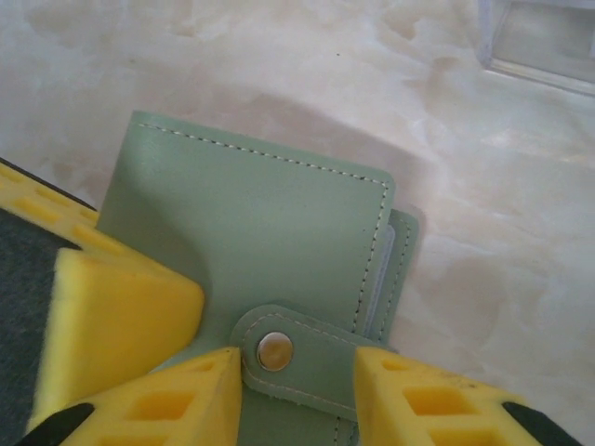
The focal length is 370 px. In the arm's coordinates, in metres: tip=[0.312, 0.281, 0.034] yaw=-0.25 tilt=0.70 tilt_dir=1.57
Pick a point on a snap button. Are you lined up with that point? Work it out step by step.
Snap button: at (275, 347)
Spot straight below the gripper: (300, 365)
Offset right in the picture ≈ -0.004 m
Offset up in the picture ≈ 0.005 m
Picture right, in the arm's axes = (cos(yaw), sin(yaw)) = (cos(-0.25), sin(-0.25)) = (0.969, -0.247)
Picture up, in the arm's axes = (-sin(yaw), cos(yaw)) = (0.247, 0.969)
Move = offset right × picture right + offset up × picture up = -0.004 × (0.969, -0.247) + 0.005 × (0.247, 0.969) = (-0.003, 0.006) m
New position = tip + move = (0.312, 0.281) + (-0.003, 0.006) = (0.309, 0.287) m
Length of the move = √((-0.003)² + 0.006²) = 0.007 m
Lined up (within 0.02 m)? 0.007 < 0.02, so yes
